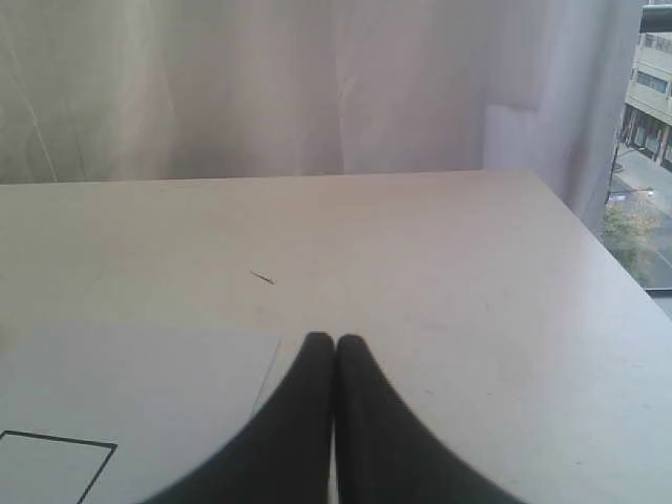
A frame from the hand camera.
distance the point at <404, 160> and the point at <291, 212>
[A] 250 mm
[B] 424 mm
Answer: [A] 250 mm
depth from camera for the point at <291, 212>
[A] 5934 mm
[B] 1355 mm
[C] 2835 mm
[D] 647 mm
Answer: [D] 647 mm
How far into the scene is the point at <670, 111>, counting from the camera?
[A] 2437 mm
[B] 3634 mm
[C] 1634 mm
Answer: [C] 1634 mm
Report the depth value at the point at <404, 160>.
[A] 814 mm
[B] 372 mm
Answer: [A] 814 mm
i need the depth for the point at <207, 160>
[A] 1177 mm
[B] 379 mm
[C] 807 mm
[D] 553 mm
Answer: [C] 807 mm
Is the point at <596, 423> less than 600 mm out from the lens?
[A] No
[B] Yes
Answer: [B] Yes
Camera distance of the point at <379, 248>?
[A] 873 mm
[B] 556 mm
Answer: [B] 556 mm
